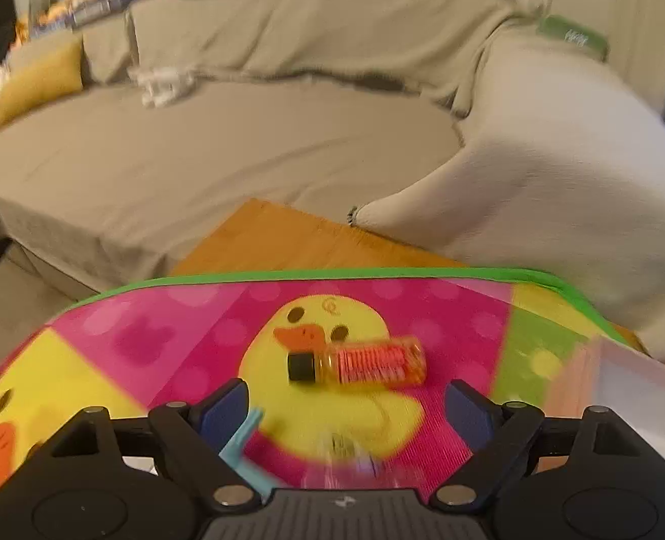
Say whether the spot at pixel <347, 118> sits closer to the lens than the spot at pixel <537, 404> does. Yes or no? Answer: no
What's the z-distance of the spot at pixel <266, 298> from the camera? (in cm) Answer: about 28 cm
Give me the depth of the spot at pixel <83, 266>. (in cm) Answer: about 61 cm
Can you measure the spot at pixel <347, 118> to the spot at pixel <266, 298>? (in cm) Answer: about 49 cm
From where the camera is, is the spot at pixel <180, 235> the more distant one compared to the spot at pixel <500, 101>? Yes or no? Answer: yes
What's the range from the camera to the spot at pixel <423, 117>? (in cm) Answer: about 68 cm
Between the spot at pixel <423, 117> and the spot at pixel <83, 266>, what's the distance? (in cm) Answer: about 72 cm
